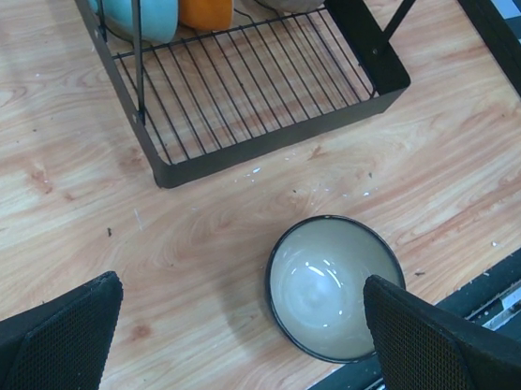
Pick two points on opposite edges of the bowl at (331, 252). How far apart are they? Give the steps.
True span ≈ 12.1 cm
Edge pixels: (300, 348), (360, 222)
Apparent span = √((360 - 300)² + (348 - 222)²) = 140 px
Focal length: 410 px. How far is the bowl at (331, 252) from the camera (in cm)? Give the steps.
Depth = focal length · true span / apparent span = 410 · 12.1 / 140 = 35.4 cm
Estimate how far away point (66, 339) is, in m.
0.103
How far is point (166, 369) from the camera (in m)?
0.346
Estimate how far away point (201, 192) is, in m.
0.405
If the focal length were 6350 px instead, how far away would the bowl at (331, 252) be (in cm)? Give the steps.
Depth = focal length · true span / apparent span = 6350 · 12.1 / 140 = 548.8 cm
